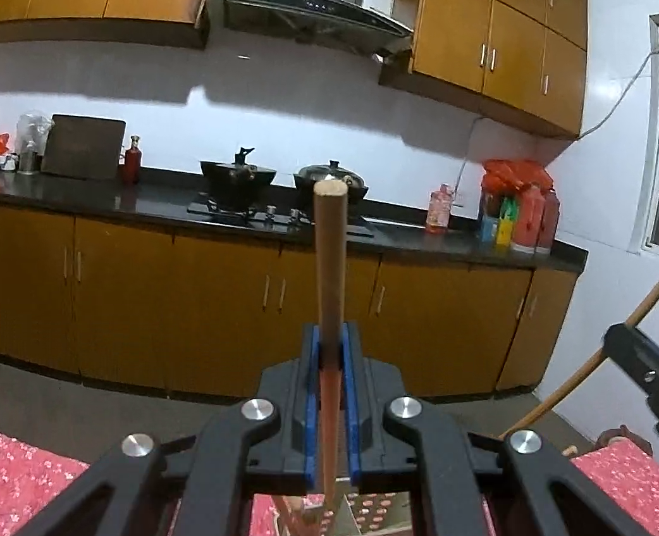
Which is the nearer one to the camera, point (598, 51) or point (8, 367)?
point (8, 367)

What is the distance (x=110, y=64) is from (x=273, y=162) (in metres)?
0.970

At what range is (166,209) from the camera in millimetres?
1305

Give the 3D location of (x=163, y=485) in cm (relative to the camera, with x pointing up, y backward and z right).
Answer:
(-4.4, -6.4, -3.3)

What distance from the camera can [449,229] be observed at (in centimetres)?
208.9

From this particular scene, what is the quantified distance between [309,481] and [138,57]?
1.979m

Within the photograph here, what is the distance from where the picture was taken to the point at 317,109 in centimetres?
176.8

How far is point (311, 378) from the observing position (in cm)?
9.4

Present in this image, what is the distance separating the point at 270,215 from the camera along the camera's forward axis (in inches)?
57.67

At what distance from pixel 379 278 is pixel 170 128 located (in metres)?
1.171

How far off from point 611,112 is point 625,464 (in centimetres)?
179.4

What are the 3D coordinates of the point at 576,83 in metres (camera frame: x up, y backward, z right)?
(0.992, -1.653, 1.375)

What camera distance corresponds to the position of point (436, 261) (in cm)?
150.4

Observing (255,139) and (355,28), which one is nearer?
(355,28)

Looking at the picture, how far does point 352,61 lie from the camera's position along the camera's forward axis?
1.738 metres

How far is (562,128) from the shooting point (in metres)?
1.722

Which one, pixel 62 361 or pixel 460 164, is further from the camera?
pixel 460 164

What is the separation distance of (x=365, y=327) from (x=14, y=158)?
1845 mm

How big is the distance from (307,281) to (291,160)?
70.1 centimetres

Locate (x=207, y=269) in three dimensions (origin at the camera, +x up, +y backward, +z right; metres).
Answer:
(-0.008, -1.303, -0.421)

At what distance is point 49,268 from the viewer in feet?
3.794
